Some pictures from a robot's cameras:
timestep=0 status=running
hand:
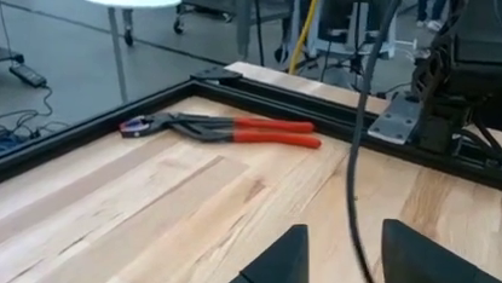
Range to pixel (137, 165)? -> ~474 millimetres.
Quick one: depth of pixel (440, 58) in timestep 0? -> ~409 millimetres.
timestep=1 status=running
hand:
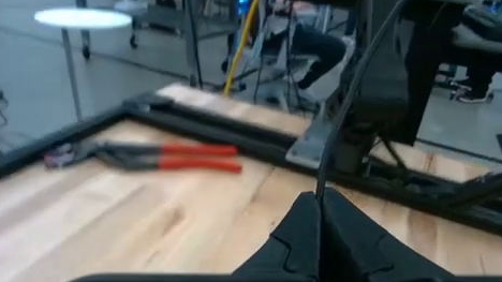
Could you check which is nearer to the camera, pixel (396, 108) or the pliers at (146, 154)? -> Pixel (396, 108).
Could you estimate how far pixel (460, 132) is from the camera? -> ~2359 millimetres.
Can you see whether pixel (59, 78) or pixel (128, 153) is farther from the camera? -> Pixel (59, 78).
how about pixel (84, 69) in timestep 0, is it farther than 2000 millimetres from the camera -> Yep.
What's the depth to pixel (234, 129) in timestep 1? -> ~590 millimetres.
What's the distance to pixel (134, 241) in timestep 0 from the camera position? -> ~361 millimetres.
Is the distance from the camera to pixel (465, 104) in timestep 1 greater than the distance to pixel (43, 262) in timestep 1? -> Yep.
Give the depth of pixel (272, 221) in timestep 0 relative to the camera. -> ~387 millimetres.
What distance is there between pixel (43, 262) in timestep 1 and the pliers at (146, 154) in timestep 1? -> ~191 millimetres.
